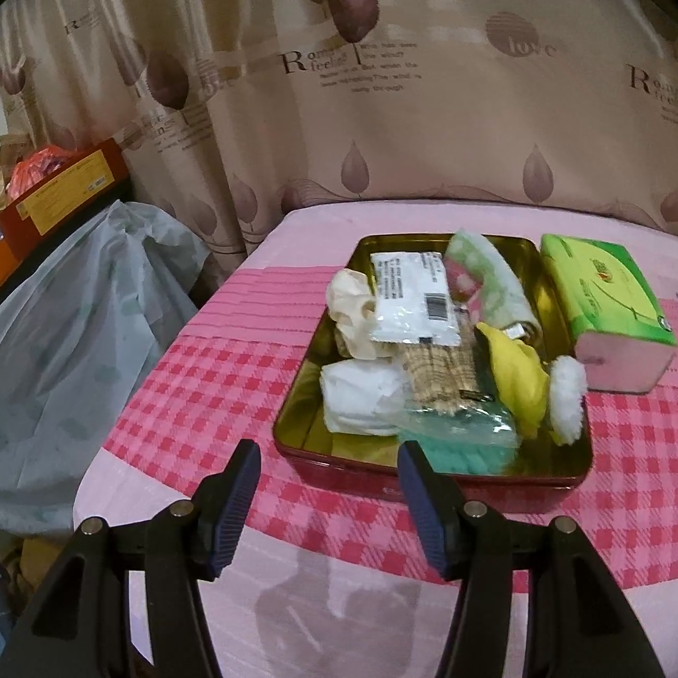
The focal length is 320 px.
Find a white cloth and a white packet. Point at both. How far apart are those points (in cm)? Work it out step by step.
White cloth: pixel (360, 391), depth ~ 19.9 cm
White packet: pixel (412, 312), depth ~ 19.6 cm
Difference in the image plane ~ 6.0 cm
Depth difference = 19.9 - 19.6 = 0.3 cm
Total distance = sqrt(difference in the image plane**2 + depth difference**2) = sqrt(6.0**2 + 0.3**2) = 6.0 cm
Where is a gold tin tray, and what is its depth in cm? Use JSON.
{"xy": [360, 464], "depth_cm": 14.8}
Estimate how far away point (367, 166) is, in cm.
43.5
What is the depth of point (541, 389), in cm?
13.3
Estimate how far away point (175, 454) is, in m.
0.237
